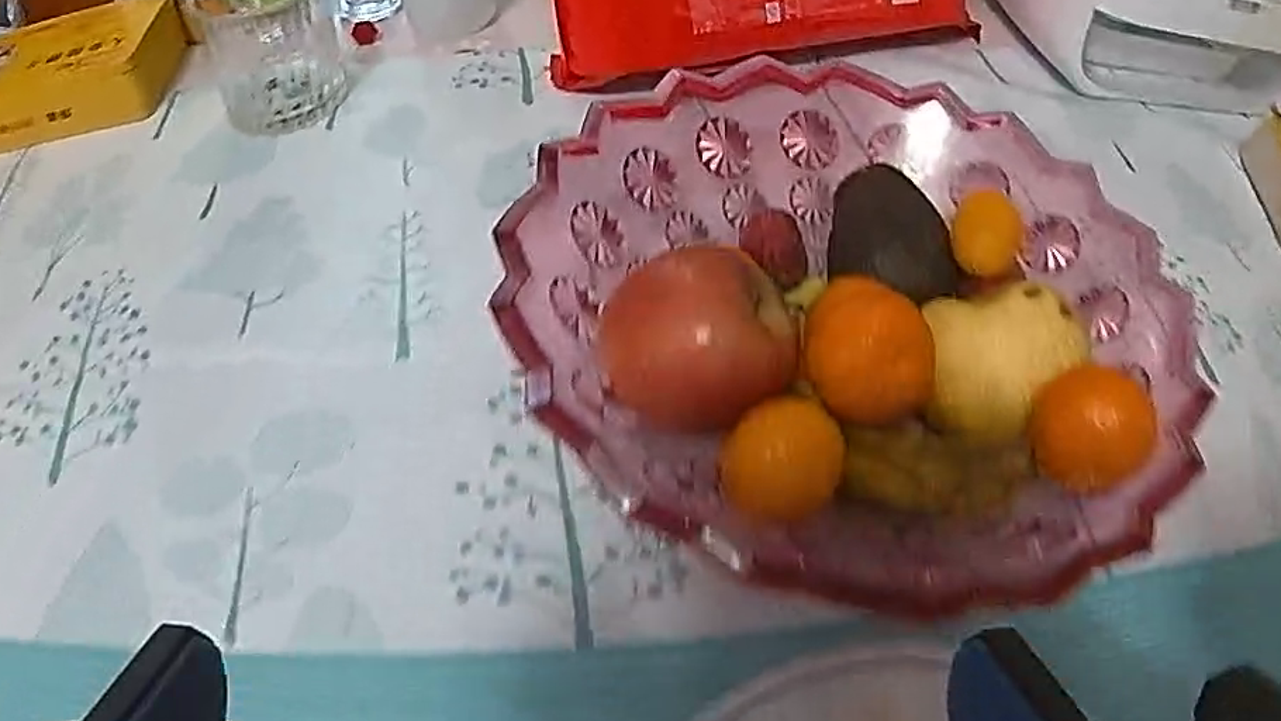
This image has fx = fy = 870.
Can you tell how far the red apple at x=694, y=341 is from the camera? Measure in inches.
About 10.7 inches.
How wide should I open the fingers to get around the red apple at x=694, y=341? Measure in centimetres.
6.5 centimetres
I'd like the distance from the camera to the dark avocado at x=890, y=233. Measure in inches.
About 13.1 inches from the camera.
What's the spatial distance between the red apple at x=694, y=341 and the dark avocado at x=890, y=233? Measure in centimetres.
12.0 centimetres or so.
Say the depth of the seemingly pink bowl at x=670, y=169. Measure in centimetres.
I'd say 37.3 centimetres.
